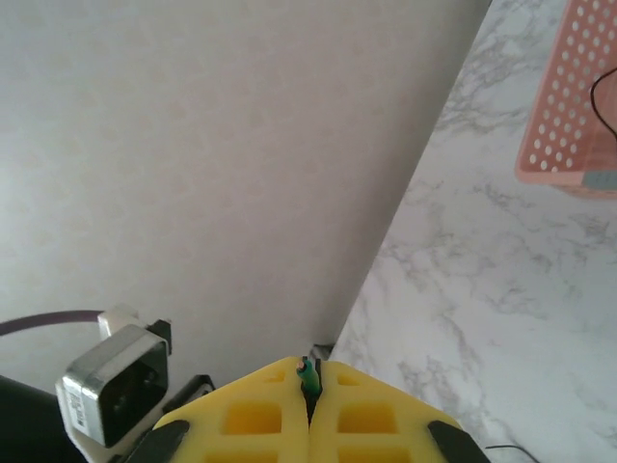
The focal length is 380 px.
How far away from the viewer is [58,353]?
572 millimetres

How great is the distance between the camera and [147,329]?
0.198 meters

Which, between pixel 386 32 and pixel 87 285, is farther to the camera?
pixel 386 32

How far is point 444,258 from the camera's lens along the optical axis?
0.514 meters

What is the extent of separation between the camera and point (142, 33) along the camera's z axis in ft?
1.641

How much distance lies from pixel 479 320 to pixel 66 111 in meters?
0.580

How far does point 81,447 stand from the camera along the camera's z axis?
0.613 ft

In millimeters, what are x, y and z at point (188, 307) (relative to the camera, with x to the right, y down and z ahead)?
(-200, 121, 631)

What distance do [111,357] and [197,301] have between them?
471 mm

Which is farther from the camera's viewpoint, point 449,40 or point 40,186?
point 449,40

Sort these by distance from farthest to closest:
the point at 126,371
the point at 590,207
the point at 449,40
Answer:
the point at 449,40, the point at 590,207, the point at 126,371

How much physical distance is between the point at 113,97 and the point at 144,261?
23.9 cm

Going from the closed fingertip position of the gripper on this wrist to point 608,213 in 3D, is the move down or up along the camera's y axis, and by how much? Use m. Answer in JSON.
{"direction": "up", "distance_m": 0.055}

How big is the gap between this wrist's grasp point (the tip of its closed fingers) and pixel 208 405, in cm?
3.1

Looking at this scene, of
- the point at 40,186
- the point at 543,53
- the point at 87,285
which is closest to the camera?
the point at 543,53

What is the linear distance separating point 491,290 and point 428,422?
1.371ft

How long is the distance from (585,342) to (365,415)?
357 mm

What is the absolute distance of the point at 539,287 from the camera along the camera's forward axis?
15.17 inches

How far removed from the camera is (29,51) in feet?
1.524

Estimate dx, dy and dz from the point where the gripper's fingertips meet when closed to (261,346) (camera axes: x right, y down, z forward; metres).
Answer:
(-0.087, 0.173, 0.612)

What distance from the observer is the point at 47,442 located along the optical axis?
0.217 meters

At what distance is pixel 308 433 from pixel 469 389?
1.377 ft

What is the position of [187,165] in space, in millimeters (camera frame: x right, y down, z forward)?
(-181, -103, 566)

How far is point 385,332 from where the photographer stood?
1.894 feet

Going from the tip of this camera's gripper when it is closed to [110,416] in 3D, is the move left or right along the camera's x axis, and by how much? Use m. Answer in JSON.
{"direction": "left", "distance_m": 0.090}

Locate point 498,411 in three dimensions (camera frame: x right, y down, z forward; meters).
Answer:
(0.194, 0.180, 0.384)

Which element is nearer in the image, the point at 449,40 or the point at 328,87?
the point at 328,87
